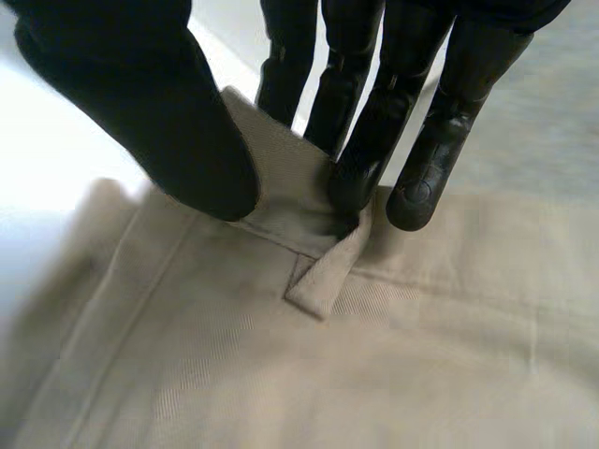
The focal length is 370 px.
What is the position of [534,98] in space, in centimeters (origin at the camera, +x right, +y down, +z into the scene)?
(43.7, -22.5, 66.9)

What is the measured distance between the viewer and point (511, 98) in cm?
69.5

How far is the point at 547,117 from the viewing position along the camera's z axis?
2.106ft

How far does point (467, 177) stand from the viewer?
69.3 cm

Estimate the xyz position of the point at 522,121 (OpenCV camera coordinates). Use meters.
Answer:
(0.413, -0.183, 0.667)

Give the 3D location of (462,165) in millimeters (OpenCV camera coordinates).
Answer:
(321, -109, 708)

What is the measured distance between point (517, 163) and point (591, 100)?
14.8 cm

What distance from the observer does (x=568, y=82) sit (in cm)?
64.2

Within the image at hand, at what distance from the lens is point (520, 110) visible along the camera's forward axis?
67.7 cm

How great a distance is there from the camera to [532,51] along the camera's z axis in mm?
708

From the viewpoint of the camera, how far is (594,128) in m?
0.592

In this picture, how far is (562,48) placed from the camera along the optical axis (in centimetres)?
67.2

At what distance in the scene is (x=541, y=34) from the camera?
708 millimetres
